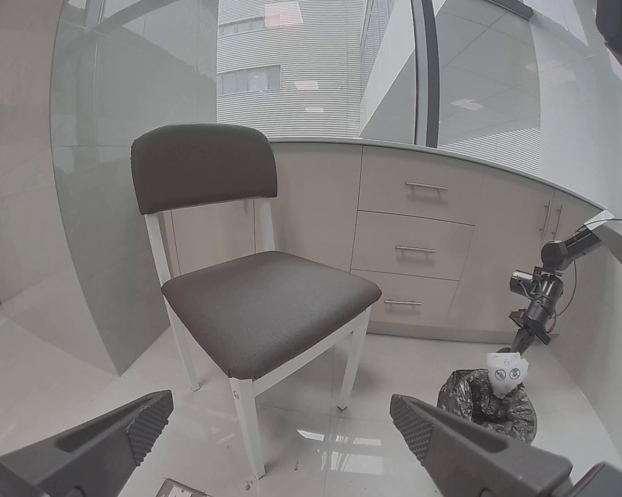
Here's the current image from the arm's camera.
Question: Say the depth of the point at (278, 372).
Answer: Depth: 322 millimetres.

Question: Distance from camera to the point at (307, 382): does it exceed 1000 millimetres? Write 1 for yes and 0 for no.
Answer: 0

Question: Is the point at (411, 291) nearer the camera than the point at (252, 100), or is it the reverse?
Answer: The point at (411, 291), I think.

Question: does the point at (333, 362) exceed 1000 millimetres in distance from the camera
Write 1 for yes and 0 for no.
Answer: 0

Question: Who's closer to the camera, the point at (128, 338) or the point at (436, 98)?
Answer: Looks like the point at (128, 338).

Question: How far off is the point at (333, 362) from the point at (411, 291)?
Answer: ~422 millimetres

